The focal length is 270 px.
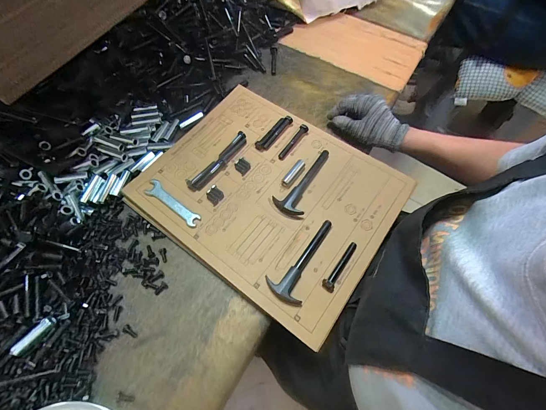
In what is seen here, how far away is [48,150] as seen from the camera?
0.431 meters

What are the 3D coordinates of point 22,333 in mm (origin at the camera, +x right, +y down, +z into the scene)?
(-297, 153, 321)

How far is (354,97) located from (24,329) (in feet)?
1.823

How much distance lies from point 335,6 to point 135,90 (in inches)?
17.28

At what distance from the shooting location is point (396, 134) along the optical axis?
17.12 inches

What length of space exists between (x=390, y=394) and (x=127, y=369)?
311mm

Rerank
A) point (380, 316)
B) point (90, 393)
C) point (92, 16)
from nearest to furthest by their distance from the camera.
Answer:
1. point (380, 316)
2. point (90, 393)
3. point (92, 16)

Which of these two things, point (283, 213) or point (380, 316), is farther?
point (283, 213)

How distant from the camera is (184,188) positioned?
1.398 ft

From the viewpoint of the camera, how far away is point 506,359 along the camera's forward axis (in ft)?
0.498

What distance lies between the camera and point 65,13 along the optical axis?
1.338ft

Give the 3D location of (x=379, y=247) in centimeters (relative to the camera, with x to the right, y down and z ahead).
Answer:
(15.2, 6.1, 38.4)

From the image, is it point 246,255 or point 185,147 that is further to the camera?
point 185,147

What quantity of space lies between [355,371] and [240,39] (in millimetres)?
540

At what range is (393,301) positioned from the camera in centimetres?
23.8

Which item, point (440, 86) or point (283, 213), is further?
point (440, 86)

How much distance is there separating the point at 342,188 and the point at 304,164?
0.070 meters

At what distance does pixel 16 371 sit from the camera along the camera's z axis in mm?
311

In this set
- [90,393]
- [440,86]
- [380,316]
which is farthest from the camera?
[440,86]

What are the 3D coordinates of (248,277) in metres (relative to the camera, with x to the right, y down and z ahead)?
(-0.033, 0.098, 0.368)

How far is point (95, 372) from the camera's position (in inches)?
13.12

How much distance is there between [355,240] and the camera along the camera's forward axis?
38.8 centimetres

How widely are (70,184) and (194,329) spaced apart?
0.979 feet
